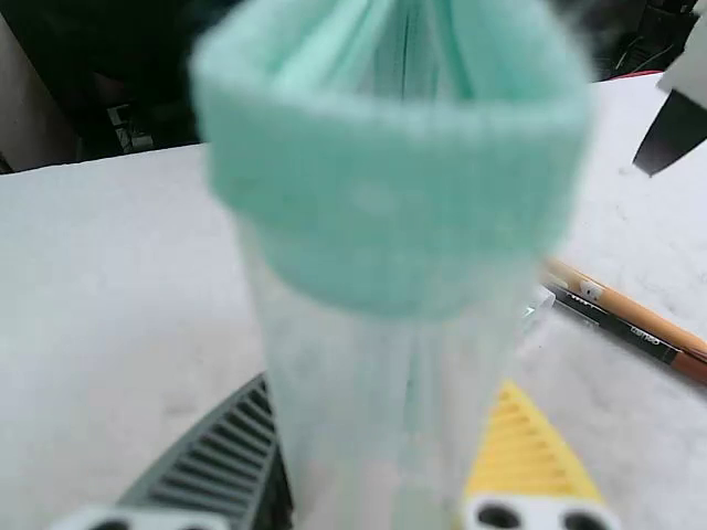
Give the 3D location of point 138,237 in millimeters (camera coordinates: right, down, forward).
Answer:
(-154, -22, 359)

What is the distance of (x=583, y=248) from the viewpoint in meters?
0.323

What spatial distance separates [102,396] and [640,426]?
0.873 ft

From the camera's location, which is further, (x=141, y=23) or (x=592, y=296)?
(x=141, y=23)

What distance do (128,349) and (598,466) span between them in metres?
0.247

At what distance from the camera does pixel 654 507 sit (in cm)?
20.4

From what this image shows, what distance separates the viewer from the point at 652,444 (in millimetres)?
225

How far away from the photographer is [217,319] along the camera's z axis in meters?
0.297

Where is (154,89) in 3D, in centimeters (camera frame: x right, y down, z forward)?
(-25.9, -23.3, 65.3)

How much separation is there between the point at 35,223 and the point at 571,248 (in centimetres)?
38.6

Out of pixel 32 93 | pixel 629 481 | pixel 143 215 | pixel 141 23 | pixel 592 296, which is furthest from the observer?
pixel 32 93

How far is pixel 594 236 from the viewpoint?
33.0 centimetres

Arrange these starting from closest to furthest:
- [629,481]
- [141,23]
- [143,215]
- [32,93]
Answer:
[629,481], [143,215], [141,23], [32,93]

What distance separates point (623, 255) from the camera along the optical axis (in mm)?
316

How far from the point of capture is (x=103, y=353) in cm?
28.4

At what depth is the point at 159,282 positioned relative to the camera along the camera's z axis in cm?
32.4

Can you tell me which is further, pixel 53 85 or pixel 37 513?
pixel 53 85

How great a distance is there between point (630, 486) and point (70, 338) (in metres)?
0.299

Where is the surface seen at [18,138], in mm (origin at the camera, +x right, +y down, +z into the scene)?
(-666, -259, 994)

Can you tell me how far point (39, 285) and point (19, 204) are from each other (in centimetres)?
11.0

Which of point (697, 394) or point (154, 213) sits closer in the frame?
point (697, 394)

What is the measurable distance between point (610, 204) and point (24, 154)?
1080 mm

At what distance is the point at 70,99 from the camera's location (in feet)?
4.032
